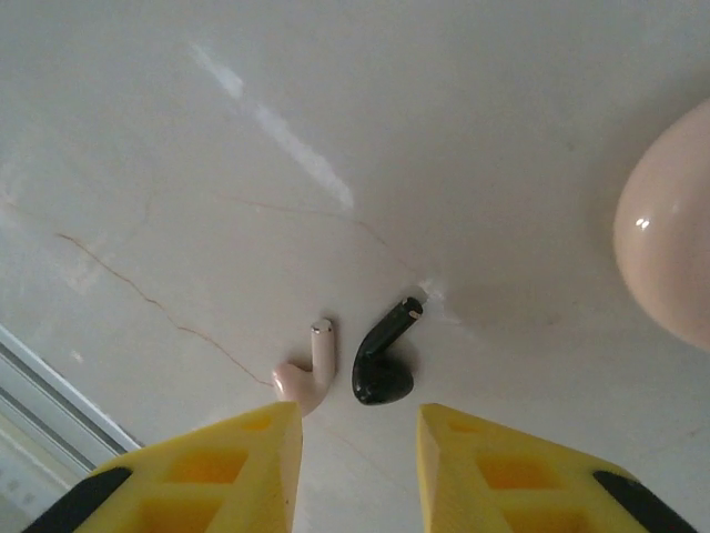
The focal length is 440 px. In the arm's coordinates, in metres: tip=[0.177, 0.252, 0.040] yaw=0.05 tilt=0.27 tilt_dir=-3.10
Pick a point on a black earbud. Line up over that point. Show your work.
Black earbud: at (383, 380)
Spot straight below the gripper: (385, 350)
Offset right in the picture ≈ 0.001 m
Offset up in the picture ≈ -0.008 m
Picture right, in the arm's axes = (cos(yaw), sin(yaw)) = (cos(0.05), sin(0.05)) = (0.999, 0.050)
Picture up, in the arm's axes = (-sin(yaw), cos(yaw)) = (-0.050, 0.999)
Move = offset right * picture right + offset up * picture up = 0.001 * (0.999, 0.050) + (-0.008) * (-0.050, 0.999) = (0.001, -0.008) m
Target = tip + move = (0.177, 0.252) + (0.001, -0.008) = (0.178, 0.244) m
Length of the move = sqrt(0.001^2 + (-0.008)^2) = 0.008 m
Lined up to begin with (within 0.02 m)? 0.008 < 0.02, so yes
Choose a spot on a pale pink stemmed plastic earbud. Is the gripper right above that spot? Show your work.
Pale pink stemmed plastic earbud: at (304, 388)
Spot straight below the gripper: (385, 350)
Offset right in the picture ≈ -0.022 m
Offset up in the picture ≈ -0.016 m
Picture right, in the arm's axes = (cos(yaw), sin(yaw)) = (cos(0.05), sin(0.05)) = (0.999, 0.050)
Picture up, in the arm's axes = (-sin(yaw), cos(yaw)) = (-0.050, 0.999)
Move = offset right * picture right + offset up * picture up = -0.022 * (0.999, 0.050) + (-0.016) * (-0.050, 0.999) = (-0.021, -0.017) m
Target = tip + move = (0.177, 0.252) + (-0.021, -0.017) = (0.156, 0.235) m
Length of the move = sqrt((-0.021)^2 + (-0.017)^2) = 0.027 m
Lined up (within 0.02 m)? 0.027 >= 0.02, so no
